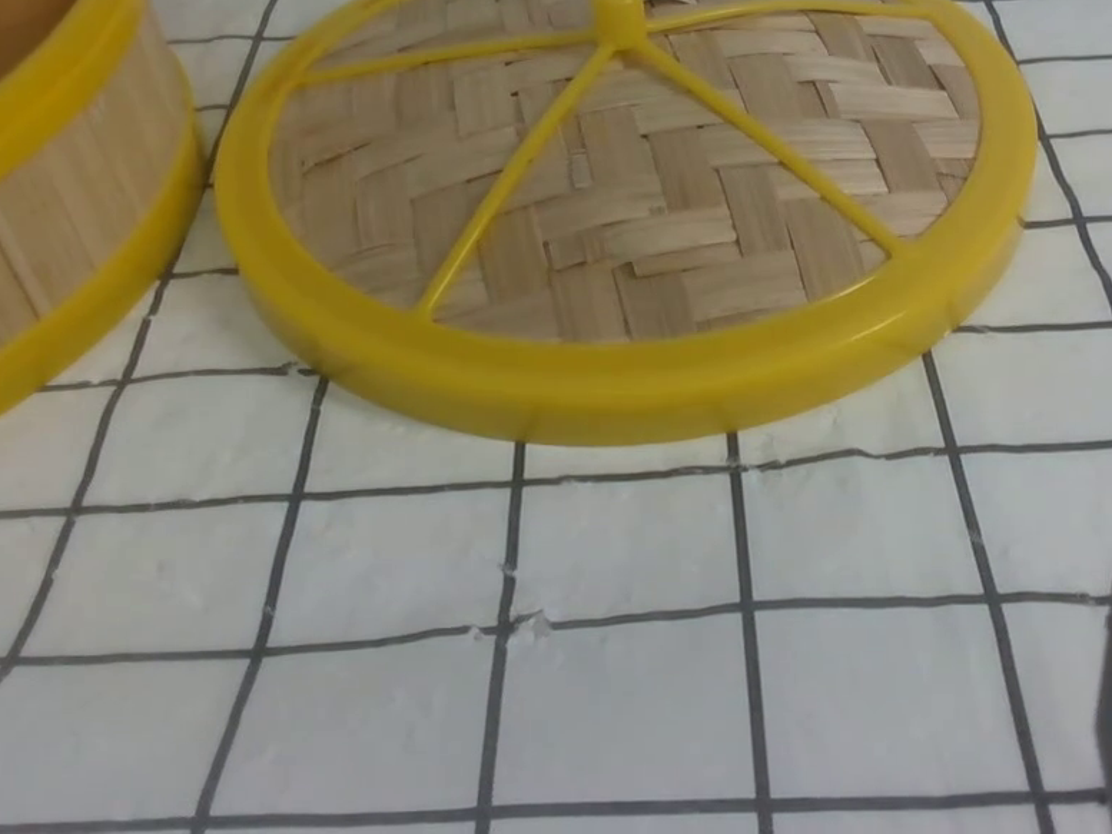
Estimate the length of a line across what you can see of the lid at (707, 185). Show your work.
True span ≈ 21.1 cm
Endpoints: (216, 185), (1032, 185)
Span in pixels = 1032 − 216 = 816 px
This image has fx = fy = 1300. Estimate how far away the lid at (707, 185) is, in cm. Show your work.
Depth = focal length × true span / span in pixels = 1300 × 21.1 / 816 = 33.6 cm
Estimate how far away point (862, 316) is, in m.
0.292
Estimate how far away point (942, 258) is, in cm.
30.5
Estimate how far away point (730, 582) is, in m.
0.263
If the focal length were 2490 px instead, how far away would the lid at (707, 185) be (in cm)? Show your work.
Depth = focal length × true span / span in pixels = 2490 × 21.1 / 816 = 64.4 cm
